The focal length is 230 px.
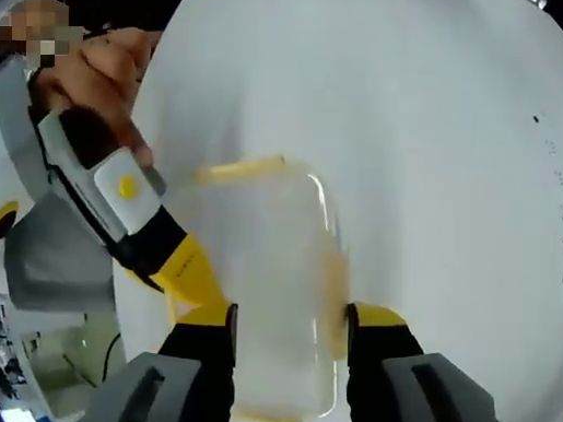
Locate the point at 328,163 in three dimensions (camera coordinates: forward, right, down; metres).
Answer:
(0.199, 0.042, -0.042)

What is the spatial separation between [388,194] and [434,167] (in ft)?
0.176

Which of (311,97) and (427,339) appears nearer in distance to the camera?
(427,339)

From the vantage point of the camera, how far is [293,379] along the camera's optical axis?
17.7 centimetres

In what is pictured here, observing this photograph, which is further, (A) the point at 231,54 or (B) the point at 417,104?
(A) the point at 231,54

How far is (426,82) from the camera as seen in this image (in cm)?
18.5

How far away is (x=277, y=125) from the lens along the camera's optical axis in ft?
0.713

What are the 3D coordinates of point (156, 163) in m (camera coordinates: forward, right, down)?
(0.251, -0.154, -0.057)

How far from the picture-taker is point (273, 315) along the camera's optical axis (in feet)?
0.627

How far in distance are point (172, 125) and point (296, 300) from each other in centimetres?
24.8

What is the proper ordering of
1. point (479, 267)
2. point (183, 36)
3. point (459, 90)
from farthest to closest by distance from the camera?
1. point (183, 36)
2. point (459, 90)
3. point (479, 267)

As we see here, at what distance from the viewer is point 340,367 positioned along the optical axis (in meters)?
0.169

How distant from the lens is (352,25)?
0.218 metres

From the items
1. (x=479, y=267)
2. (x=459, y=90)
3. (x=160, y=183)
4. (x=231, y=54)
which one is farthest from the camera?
(x=231, y=54)

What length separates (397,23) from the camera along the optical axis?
0.667 ft

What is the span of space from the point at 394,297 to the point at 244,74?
0.928 feet

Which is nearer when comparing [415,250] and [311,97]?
[415,250]

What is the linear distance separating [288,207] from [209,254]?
3.51 inches

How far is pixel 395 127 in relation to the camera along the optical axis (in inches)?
7.42

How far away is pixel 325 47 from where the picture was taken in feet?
0.722

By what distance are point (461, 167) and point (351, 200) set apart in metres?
0.117

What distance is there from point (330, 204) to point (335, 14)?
269mm

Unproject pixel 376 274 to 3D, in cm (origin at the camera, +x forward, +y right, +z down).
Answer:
(17.6, 7.8, 5.4)
